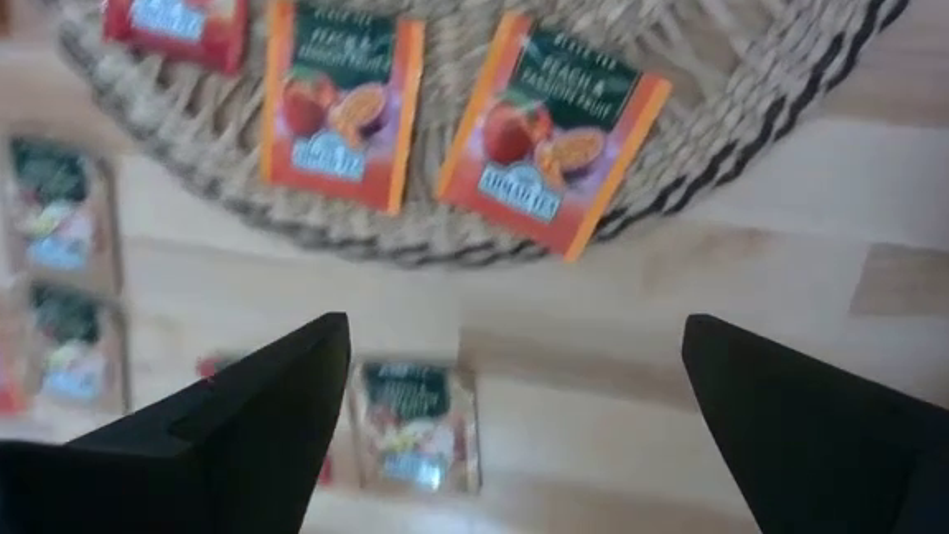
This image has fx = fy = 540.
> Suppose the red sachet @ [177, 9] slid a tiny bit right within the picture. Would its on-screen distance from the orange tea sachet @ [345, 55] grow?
no
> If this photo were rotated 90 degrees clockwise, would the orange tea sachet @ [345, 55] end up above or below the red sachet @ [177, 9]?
below
